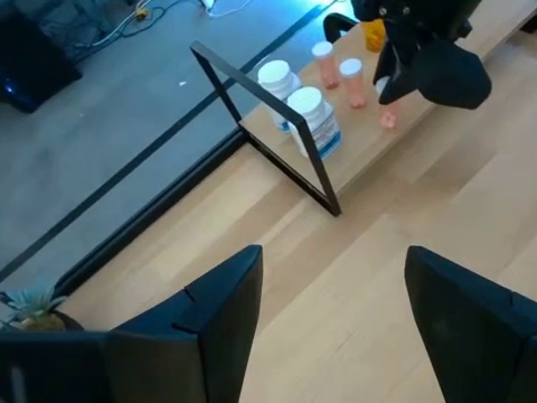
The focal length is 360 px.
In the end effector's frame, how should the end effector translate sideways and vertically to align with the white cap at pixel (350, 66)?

Right 1.9 in and up 2.5 in.

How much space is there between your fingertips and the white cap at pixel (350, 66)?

Approximately 14.8 in.

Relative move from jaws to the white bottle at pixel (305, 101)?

Left 0.2 in, up 1.1 in and forward 12.3 in.

